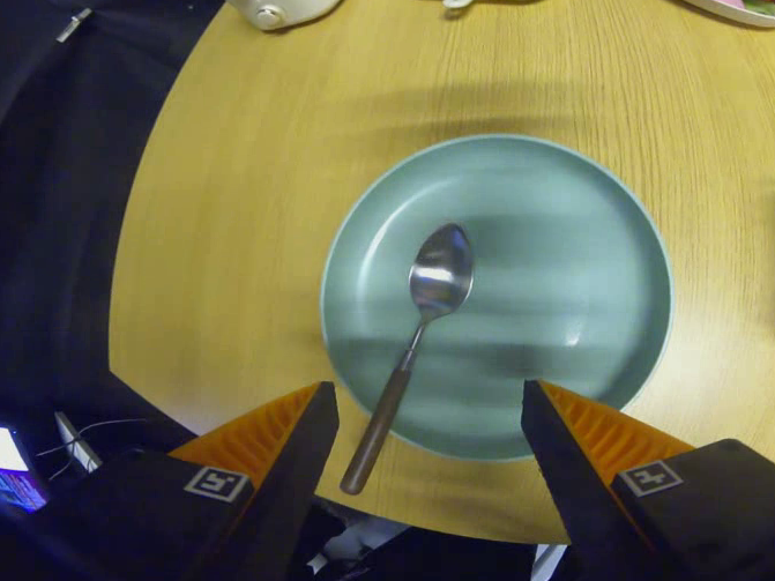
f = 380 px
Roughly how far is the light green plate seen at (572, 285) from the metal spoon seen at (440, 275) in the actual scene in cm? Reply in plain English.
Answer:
The estimated distance from the metal spoon seen at (440, 275) to the light green plate seen at (572, 285) is 7.9 centimetres.
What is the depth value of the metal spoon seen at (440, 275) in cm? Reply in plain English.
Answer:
The metal spoon seen at (440, 275) has a depth from the camera of 22.8 centimetres.
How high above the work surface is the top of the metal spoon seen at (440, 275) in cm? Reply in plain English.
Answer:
The top of the metal spoon seen at (440, 275) is 5.1 centimetres above the work surface.
